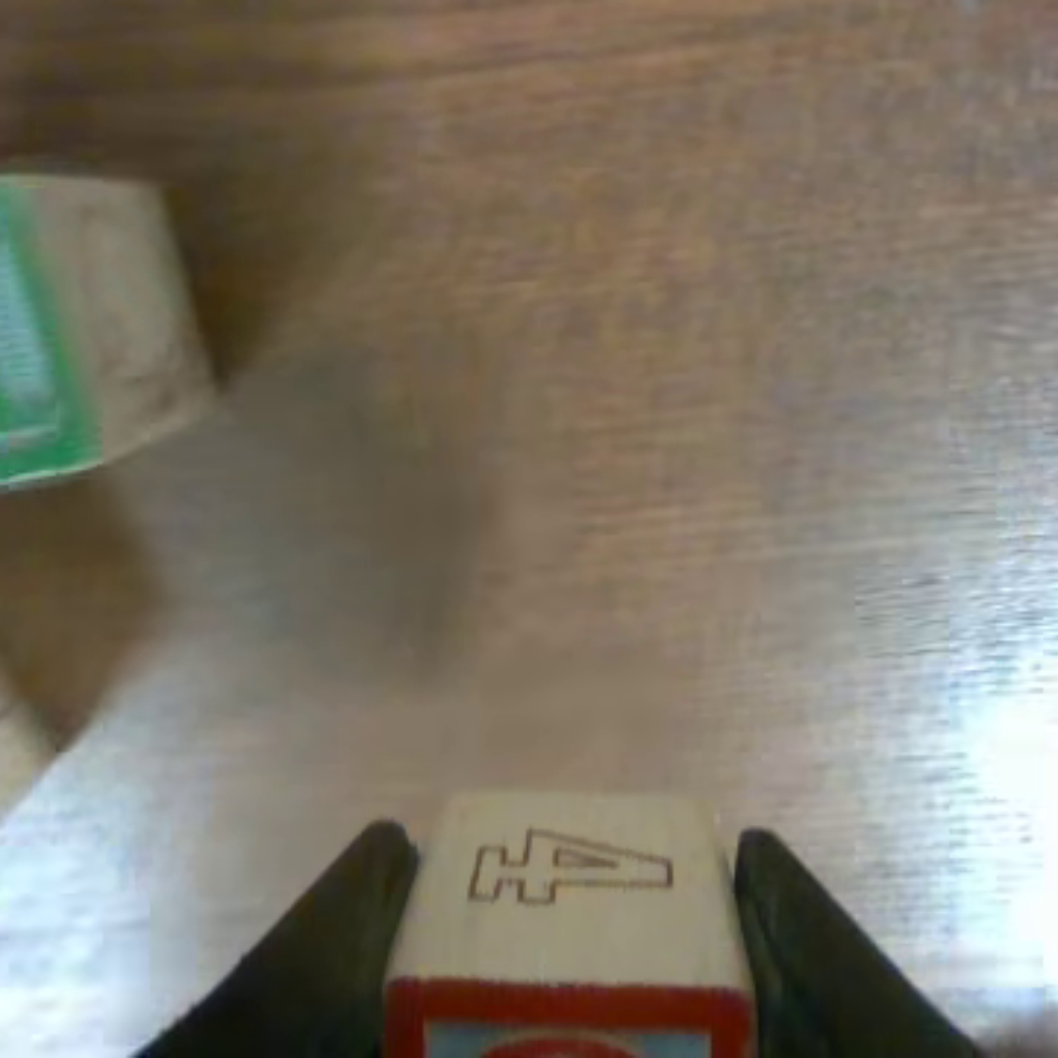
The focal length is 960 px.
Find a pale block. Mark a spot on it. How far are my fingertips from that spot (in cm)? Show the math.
Where the fingertips would meet: at (562, 876), depth ~ 9.5 cm
Pale block: at (568, 941), depth ~ 7.3 cm
Ahead = object depth - fingertip depth = 7.3 - 9.5 = -2.2 cm
Right of the fingertips ~ 0.0 cm
Down from the fingertips ~ -0.3 cm
Straight-line distance = sqrt(ahead**2 + right**2 + down**2) = sqrt((-2.2)**2 + 0.0**2 + (-0.3)**2) = 2.2 cm
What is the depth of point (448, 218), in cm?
12.1
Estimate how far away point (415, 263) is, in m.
0.123
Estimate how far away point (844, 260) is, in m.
0.121
